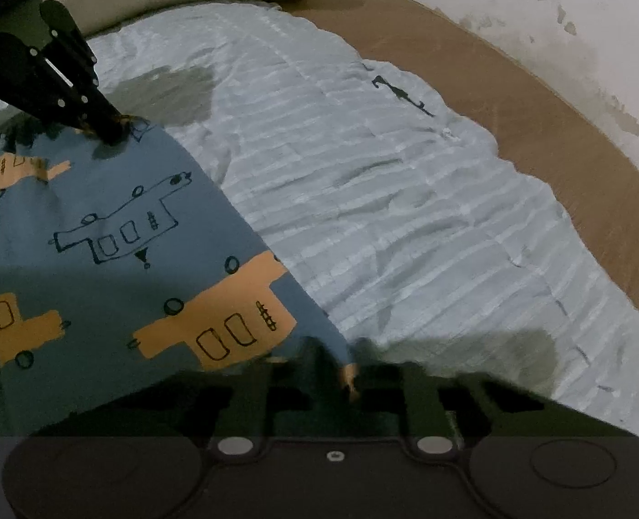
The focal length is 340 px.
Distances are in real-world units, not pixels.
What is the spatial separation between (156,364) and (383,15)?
937mm

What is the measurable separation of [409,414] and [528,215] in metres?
0.248

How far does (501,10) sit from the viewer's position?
0.756 m

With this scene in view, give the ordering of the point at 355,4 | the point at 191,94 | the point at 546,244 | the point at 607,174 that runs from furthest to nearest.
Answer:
the point at 355,4 > the point at 607,174 > the point at 191,94 > the point at 546,244

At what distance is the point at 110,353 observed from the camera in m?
0.135

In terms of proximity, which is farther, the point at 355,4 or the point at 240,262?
the point at 355,4

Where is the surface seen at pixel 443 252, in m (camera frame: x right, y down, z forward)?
(0.079, -0.005, 0.208)

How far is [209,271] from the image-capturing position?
0.174 m

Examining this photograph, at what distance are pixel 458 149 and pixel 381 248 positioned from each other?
155 millimetres

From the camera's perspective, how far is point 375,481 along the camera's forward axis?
0.149 ft

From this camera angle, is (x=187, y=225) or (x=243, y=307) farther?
(x=187, y=225)

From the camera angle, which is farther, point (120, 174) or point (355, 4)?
point (355, 4)

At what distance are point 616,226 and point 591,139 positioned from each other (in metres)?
0.338

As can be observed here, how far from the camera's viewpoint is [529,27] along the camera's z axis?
71.6 centimetres

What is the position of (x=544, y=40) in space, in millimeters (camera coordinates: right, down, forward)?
(672, -674, 700)

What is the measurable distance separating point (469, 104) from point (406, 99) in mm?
249

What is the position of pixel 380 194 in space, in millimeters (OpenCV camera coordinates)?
(42, -45, 232)

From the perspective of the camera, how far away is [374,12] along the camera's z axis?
0.727 meters

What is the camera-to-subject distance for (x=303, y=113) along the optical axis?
277 millimetres

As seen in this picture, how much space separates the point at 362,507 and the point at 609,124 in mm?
1111

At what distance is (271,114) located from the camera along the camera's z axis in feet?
0.886

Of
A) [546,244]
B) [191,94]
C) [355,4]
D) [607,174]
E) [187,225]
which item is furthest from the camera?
[355,4]

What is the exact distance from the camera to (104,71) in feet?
0.971
